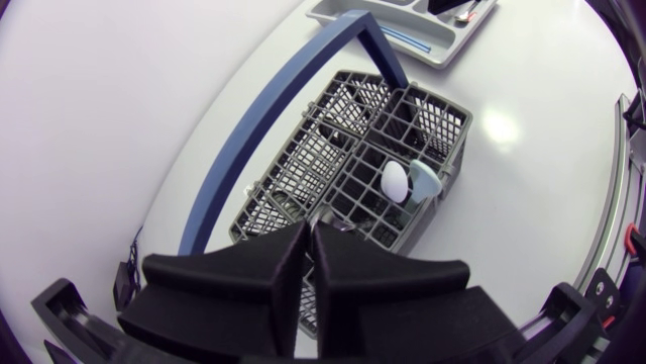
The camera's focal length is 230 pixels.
distance camera the spot at (158, 138)
Roughly is fine. Say it as you would aloud.
five hundred eighty-nine millimetres
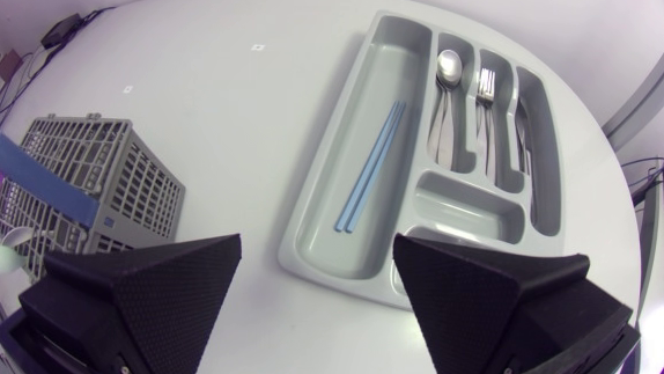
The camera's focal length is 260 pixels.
distance camera the spot at (403, 250)
Roughly is fine. Say it as you would aloud.
ninety-eight millimetres
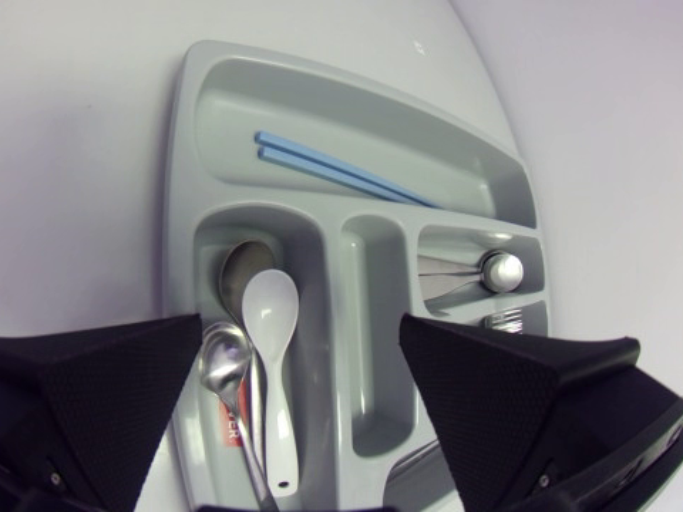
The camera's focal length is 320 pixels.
distance camera the spot at (261, 151)
Roughly is fine. Say it as you would aloud.
one hundred seventy-one millimetres
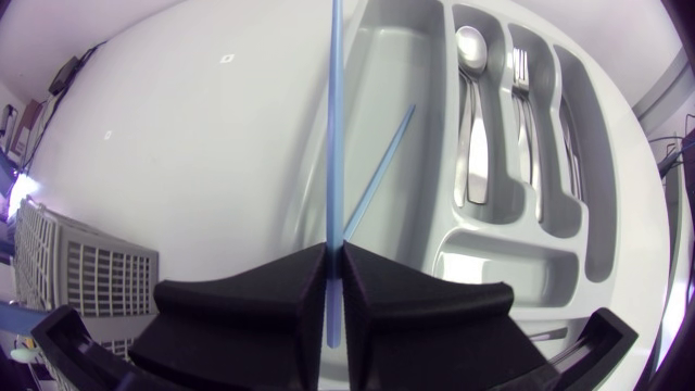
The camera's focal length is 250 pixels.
distance camera the spot at (256, 62)
Roughly is fine. Say it as you would aloud.
two hundred fifty-one millimetres
